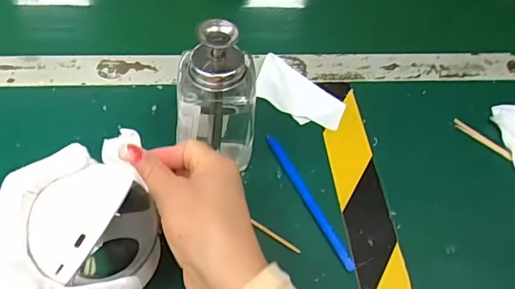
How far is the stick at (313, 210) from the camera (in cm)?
36.5
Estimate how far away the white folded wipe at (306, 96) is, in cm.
42.6
